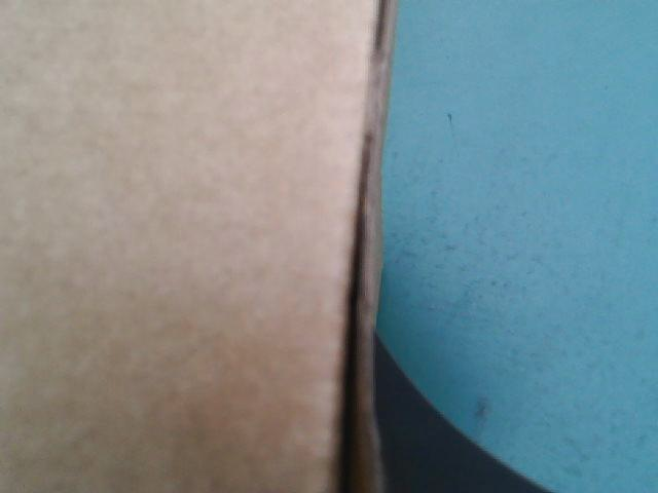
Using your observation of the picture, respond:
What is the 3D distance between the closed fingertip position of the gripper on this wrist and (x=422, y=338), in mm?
135

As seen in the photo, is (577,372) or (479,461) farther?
(577,372)

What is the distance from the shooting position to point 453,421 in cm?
23.8

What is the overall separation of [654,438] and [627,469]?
0.018 m

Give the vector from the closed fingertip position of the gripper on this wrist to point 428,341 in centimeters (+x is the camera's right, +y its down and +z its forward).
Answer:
(4.7, 2.5, 12.4)

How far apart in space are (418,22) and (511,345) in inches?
6.88

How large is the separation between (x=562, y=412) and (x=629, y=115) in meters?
0.145

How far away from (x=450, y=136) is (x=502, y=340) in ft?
0.343

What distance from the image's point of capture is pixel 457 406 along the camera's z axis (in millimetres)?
239

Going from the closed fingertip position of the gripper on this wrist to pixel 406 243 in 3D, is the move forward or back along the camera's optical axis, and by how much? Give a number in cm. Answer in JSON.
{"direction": "forward", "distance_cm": 13.4}

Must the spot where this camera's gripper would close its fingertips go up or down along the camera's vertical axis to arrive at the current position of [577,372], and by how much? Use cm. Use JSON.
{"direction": "down", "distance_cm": 3.6}

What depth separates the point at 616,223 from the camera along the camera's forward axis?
0.793 feet

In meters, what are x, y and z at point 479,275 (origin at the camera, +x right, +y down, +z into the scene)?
(0.074, 0.026, 0.248)

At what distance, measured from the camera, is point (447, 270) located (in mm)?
251

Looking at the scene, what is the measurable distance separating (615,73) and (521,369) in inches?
6.01

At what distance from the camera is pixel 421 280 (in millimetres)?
252

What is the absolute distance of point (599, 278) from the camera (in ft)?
0.783

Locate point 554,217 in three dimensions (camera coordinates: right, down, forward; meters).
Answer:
(0.110, -0.003, 0.247)

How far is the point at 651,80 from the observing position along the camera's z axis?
0.823 ft

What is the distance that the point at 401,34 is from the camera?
0.277 m

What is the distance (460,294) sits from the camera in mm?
248

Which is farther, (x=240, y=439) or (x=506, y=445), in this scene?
(x=506, y=445)

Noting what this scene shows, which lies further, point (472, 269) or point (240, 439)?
point (472, 269)

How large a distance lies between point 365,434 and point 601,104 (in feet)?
0.787

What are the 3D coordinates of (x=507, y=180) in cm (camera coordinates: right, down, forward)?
(8.9, -2.1, 25.4)
